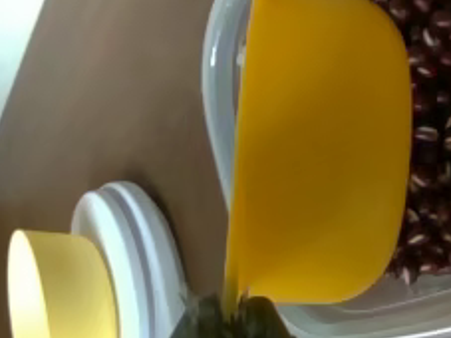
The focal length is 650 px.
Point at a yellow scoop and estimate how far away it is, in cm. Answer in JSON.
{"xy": [322, 98], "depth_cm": 11.0}
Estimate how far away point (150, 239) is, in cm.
40.2
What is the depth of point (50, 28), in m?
0.68
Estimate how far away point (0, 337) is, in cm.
98.3
